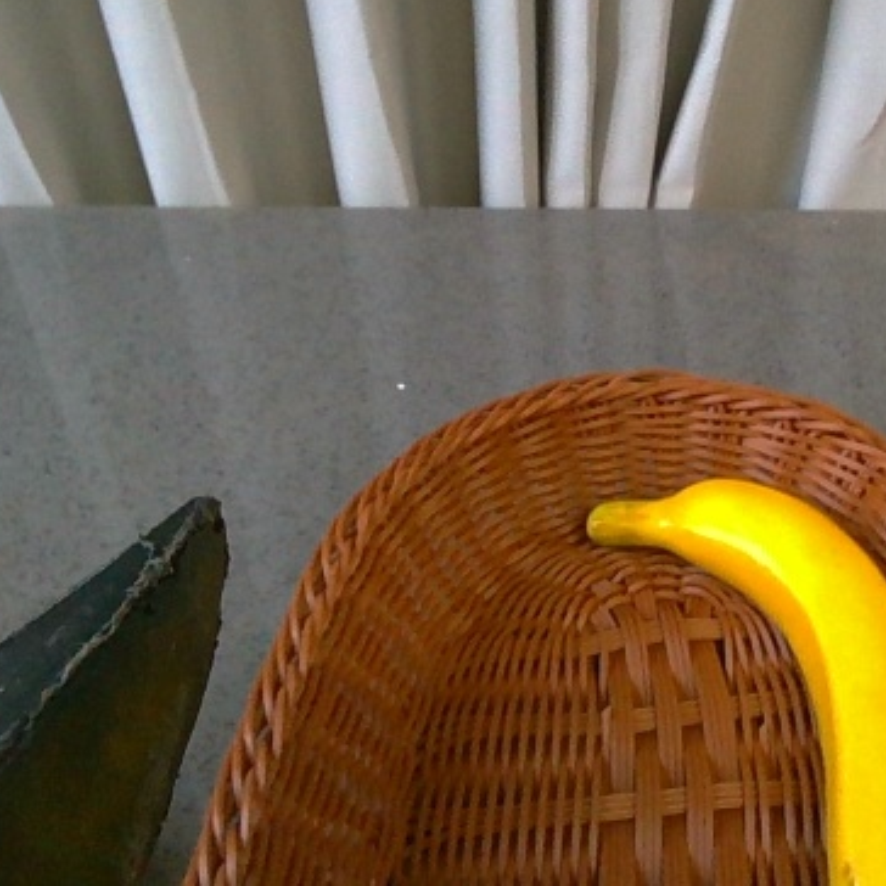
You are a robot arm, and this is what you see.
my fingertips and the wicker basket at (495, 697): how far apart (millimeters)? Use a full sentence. The gap from the gripper tips to the wicker basket at (495, 697) is around 265 millimeters.
